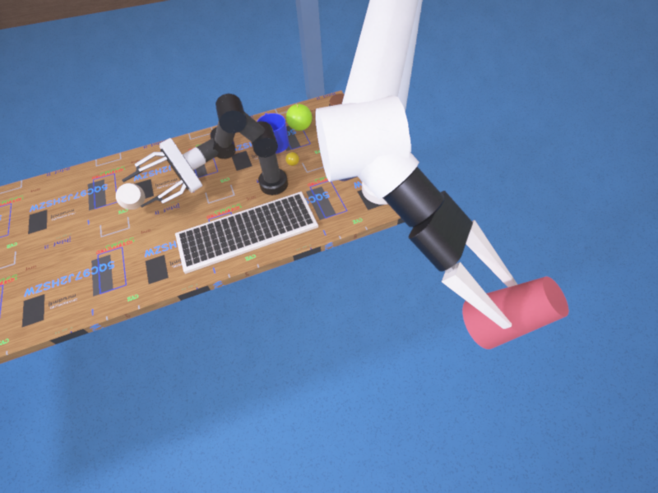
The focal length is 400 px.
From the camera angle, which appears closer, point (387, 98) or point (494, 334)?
point (387, 98)

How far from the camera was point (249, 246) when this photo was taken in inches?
40.42

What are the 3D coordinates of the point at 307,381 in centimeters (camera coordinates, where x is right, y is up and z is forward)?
(-9.2, -57.1, 169.2)

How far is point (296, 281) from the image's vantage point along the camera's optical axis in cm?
197.2

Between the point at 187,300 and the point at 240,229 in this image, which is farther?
the point at 187,300

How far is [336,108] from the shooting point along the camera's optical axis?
0.47 m

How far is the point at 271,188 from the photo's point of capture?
3.656ft

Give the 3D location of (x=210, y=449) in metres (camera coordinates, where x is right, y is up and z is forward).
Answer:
(-0.460, -0.793, 1.563)

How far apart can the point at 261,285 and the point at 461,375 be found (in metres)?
0.99

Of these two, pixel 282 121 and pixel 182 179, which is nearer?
pixel 182 179

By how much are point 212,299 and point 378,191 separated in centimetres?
160.8

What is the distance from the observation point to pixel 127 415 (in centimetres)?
165.3

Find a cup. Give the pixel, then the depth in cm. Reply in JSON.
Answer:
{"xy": [518, 310], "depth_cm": 50.9}

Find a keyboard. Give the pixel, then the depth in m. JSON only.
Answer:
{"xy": [244, 232], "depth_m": 1.051}

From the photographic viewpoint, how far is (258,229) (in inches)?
41.55

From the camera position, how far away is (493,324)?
1.743ft

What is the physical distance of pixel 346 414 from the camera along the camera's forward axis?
1610mm

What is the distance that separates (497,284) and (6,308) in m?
1.84

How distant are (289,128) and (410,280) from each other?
0.99 meters
